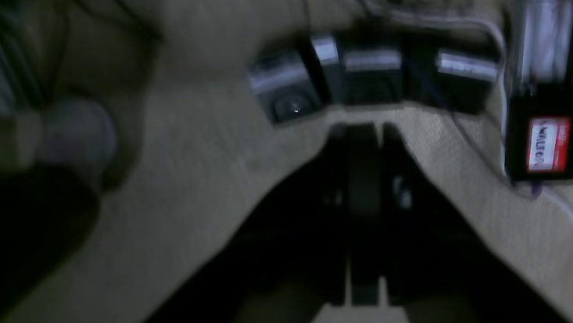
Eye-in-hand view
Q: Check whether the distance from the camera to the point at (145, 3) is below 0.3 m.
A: No
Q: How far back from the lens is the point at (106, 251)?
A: 932 mm
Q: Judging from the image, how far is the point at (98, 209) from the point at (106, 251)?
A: 103 mm
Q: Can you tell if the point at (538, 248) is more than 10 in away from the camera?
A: Yes
